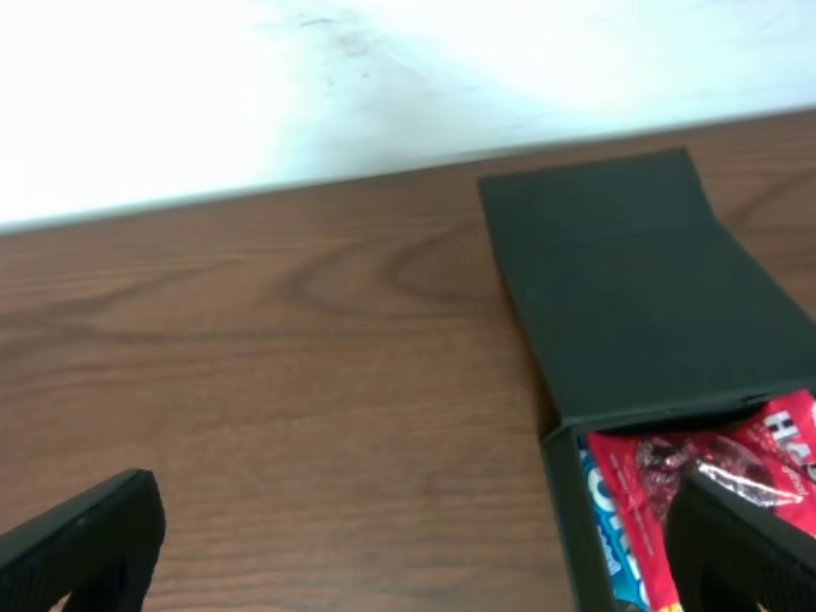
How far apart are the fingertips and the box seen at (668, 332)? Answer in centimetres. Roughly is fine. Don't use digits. thirty-five centimetres
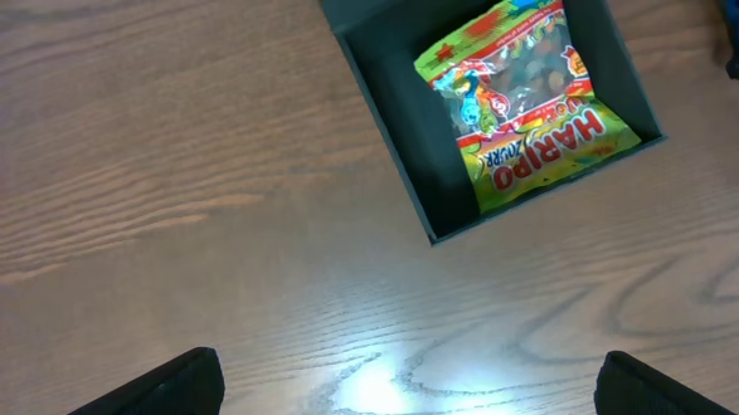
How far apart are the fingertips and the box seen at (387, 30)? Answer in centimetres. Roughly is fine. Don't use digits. thirty-one centimetres
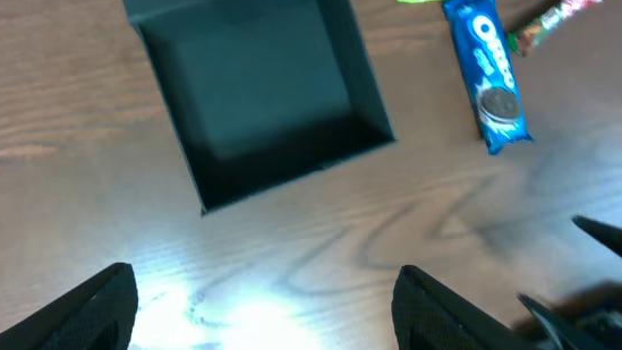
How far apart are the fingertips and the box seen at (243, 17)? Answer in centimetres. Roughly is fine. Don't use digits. thirty-five centimetres
